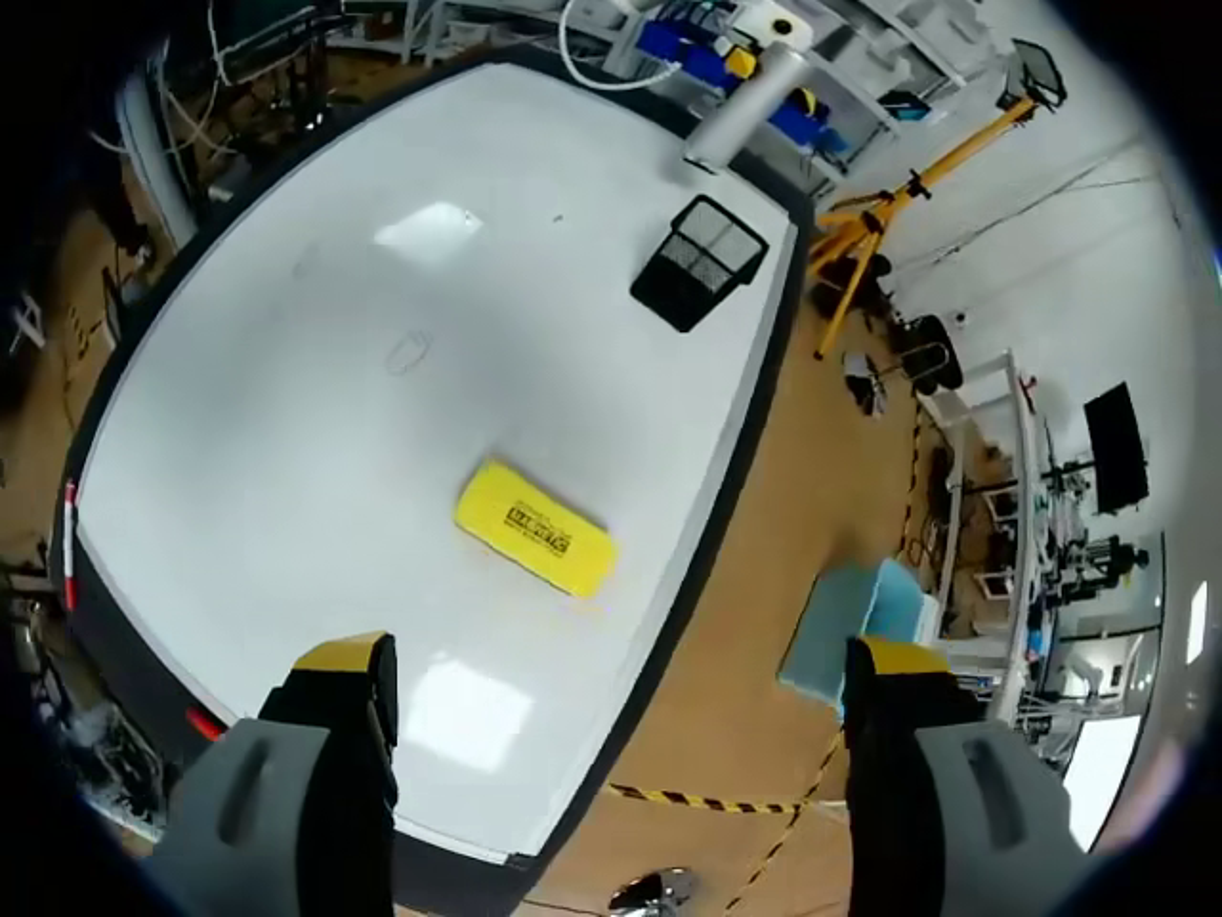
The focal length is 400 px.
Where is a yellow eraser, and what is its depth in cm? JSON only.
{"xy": [503, 511], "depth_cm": 25.3}
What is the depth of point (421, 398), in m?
0.27
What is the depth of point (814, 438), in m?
1.51
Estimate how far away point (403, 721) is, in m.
0.22
